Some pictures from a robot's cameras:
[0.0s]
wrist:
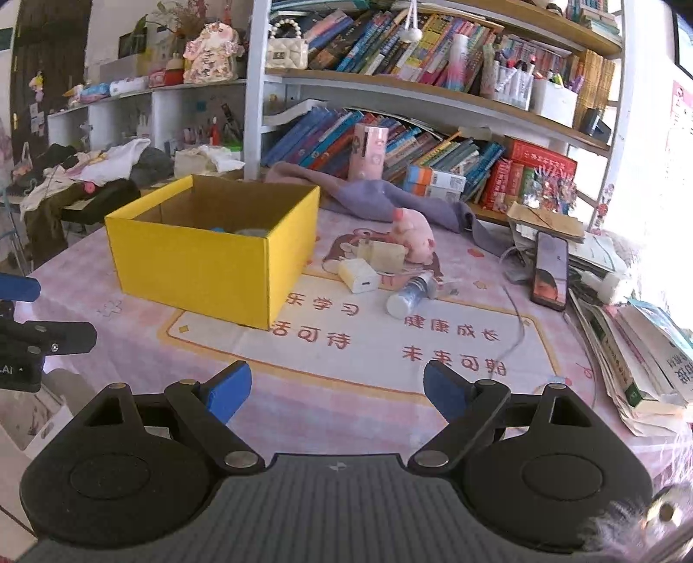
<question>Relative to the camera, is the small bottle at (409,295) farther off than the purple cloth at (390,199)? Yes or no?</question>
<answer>No</answer>
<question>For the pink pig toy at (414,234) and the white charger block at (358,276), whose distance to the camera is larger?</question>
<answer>The pink pig toy</answer>
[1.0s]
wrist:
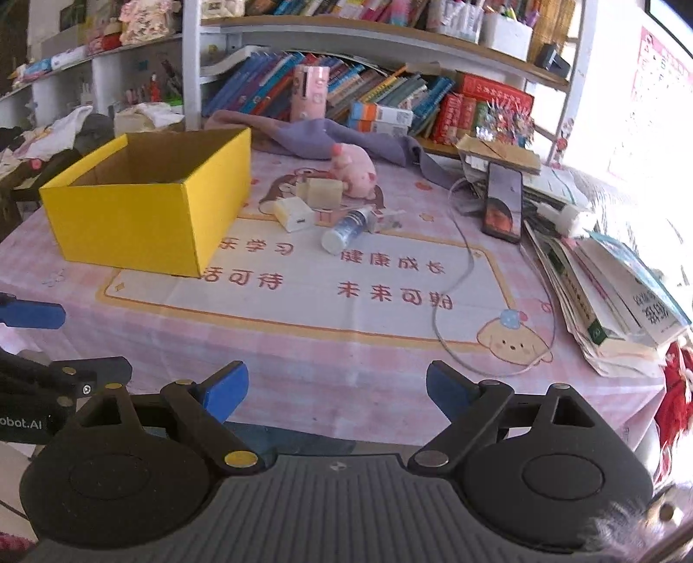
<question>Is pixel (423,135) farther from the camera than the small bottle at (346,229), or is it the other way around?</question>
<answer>Pixel (423,135)</answer>
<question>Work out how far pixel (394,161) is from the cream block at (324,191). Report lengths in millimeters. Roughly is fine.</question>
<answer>284 mm</answer>
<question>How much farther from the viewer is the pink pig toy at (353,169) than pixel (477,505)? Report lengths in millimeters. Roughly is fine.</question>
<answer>451 mm</answer>
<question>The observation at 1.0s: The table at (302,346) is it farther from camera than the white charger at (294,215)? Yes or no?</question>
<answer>No</answer>
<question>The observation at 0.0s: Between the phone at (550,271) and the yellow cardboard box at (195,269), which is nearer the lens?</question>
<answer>The yellow cardboard box</answer>
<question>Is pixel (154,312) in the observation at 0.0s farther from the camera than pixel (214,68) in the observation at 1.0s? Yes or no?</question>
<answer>No</answer>
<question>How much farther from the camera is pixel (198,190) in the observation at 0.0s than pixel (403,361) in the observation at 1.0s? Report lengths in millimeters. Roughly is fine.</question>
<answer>221 mm</answer>
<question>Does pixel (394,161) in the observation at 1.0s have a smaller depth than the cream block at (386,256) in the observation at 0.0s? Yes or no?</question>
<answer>No</answer>
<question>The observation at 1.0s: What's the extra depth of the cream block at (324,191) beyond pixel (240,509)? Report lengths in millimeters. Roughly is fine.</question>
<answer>427 mm</answer>
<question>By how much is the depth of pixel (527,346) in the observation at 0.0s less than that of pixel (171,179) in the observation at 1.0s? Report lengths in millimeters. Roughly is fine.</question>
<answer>87 mm</answer>
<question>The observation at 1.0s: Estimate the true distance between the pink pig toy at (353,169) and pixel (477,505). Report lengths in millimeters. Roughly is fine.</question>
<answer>506 mm</answer>
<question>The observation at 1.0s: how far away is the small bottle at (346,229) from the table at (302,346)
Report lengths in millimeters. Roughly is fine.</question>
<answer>168 mm</answer>
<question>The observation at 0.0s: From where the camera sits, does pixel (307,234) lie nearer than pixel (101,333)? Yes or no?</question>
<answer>No</answer>
